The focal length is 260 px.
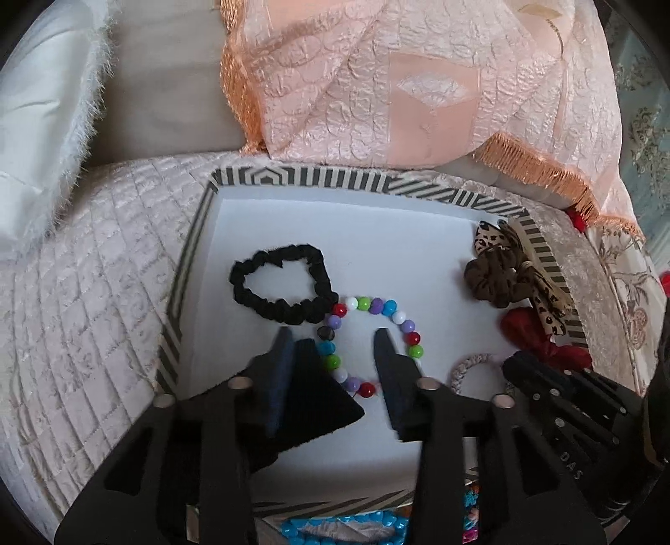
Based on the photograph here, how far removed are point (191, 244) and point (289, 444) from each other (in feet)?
0.433

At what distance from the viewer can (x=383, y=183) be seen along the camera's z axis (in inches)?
8.30

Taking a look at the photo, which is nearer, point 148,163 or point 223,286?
point 223,286

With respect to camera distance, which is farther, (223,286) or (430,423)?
(223,286)

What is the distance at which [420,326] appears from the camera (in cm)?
17.4

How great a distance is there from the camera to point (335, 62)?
0.613 ft

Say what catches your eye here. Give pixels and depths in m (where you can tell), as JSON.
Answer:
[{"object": "multicolour bead bracelet", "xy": [369, 335]}, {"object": "quilted cream bedspread", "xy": [84, 315]}, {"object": "black scrunchie", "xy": [284, 289], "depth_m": 0.174}, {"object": "pink-grey woven hair tie", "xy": [471, 362]}, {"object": "brown scrunchie", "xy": [494, 281], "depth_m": 0.181}, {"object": "peach fringed cloth", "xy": [398, 84], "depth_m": 0.211}]

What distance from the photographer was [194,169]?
0.829 ft

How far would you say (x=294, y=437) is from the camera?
0.350 ft

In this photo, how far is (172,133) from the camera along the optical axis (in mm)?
260

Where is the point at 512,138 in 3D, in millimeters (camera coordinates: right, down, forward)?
(229, -173, 234)

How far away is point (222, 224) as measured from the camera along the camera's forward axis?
19.5 centimetres

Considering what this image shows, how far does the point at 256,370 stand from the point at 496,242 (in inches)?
9.49

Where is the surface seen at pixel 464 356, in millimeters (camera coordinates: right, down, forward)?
(98, 60, 165)

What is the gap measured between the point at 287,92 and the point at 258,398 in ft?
0.864

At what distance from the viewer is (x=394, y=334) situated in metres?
0.168

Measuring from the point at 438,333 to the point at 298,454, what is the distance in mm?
124
